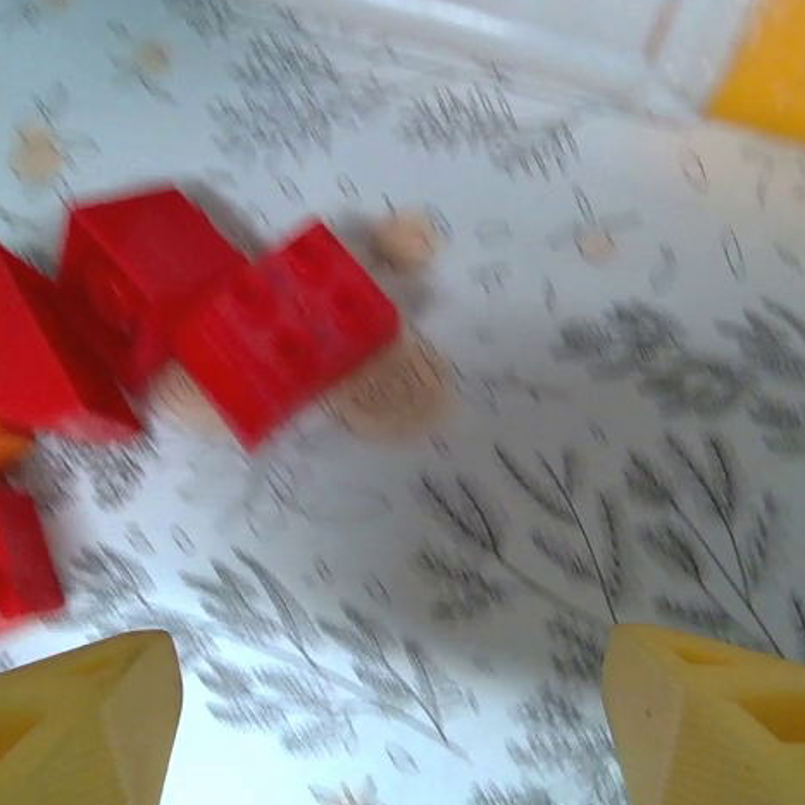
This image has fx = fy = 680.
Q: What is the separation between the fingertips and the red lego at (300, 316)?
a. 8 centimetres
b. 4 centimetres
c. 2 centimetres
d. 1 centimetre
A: a. 8 centimetres
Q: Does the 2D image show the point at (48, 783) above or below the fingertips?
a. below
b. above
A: a. below
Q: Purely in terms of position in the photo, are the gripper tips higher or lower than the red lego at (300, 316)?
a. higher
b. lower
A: b. lower
